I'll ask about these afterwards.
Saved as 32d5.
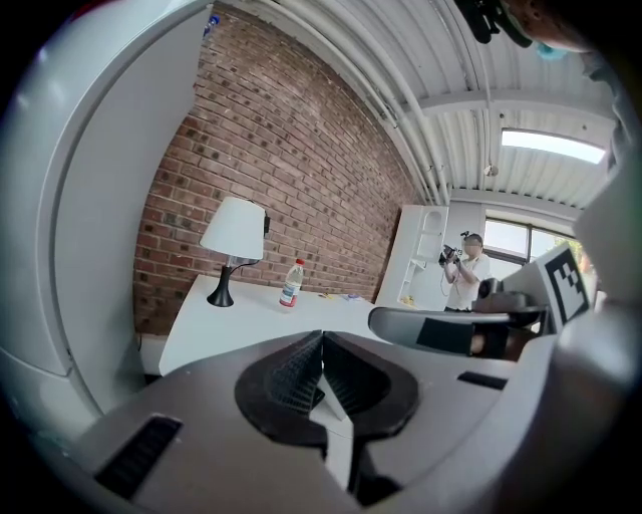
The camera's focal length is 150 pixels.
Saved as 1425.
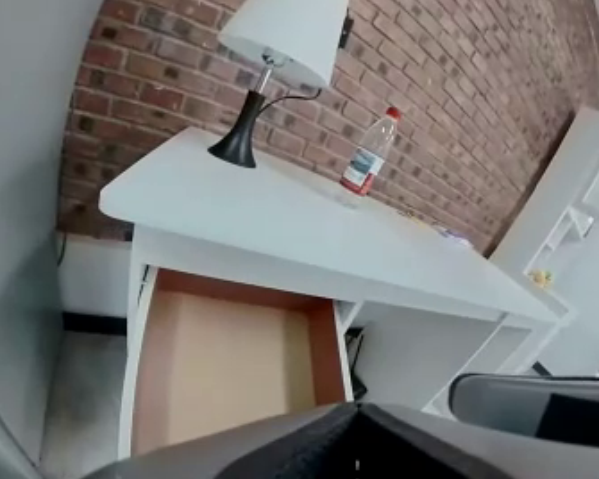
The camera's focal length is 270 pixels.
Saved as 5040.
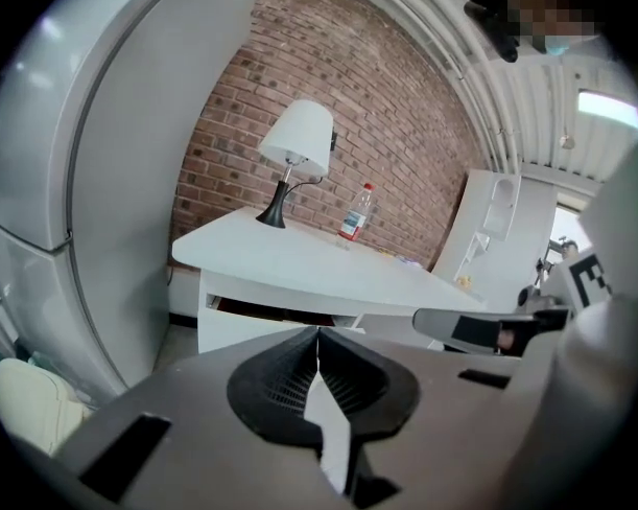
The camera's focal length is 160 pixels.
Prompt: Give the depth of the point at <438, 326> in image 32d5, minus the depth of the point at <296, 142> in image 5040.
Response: -9.7 in

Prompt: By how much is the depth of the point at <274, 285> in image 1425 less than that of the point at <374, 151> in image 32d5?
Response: 36.8 in

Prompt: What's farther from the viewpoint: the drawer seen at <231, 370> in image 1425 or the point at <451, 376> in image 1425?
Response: the point at <451, 376> in image 1425

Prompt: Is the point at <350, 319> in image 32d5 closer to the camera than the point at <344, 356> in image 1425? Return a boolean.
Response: false

